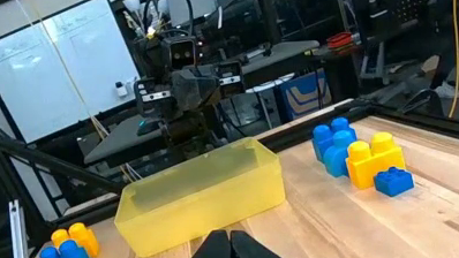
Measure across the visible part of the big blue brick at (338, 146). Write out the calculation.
True span ~ 7.0 cm
Edge pixels: (333, 176), (342, 130)
Span in pixels = sqrt((342 - 333)**2 + (176 - 130)**2) = 47 px
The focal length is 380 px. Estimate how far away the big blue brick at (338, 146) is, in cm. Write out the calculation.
Depth = focal length * true span / span in pixels = 380 * 7.0 / 47 = 56.6 cm
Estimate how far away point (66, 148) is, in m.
3.162
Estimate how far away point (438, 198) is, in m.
0.416
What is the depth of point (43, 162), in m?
0.736
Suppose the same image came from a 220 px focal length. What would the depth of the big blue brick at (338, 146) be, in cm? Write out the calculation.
Depth = focal length * true span / span in pixels = 220 * 7.0 / 47 = 32.8 cm
